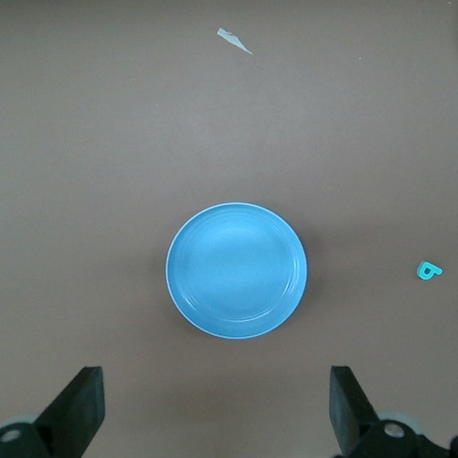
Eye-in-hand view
Give me the range from the camera to the blue plate at <236, 270>.
(A) 87.9 centimetres
(B) 55.9 centimetres
B
Is the blue plate at <236, 270> on the gripper's line, within 5 centimetres?
(A) Yes
(B) No
A
